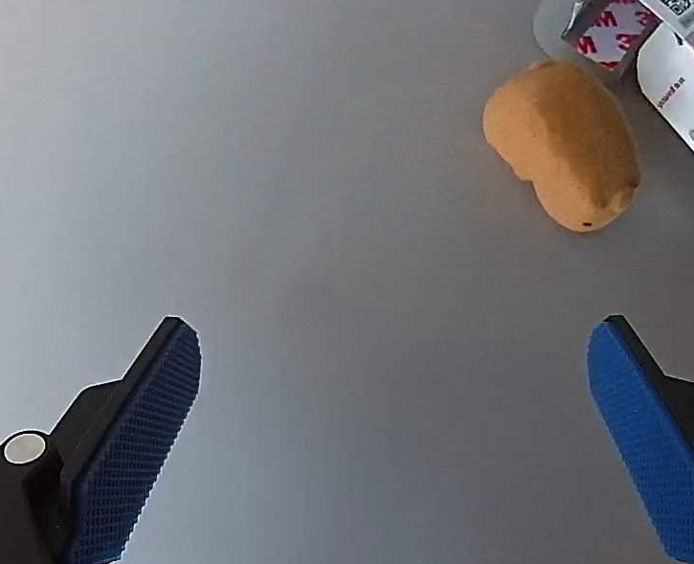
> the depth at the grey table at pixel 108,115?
Approximately 163 millimeters.
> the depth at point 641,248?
Approximately 153 millimeters.
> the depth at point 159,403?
Approximately 101 millimeters.
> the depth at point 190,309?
Approximately 148 millimeters.
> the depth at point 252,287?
Approximately 150 millimeters.
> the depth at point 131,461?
Approximately 89 millimeters.
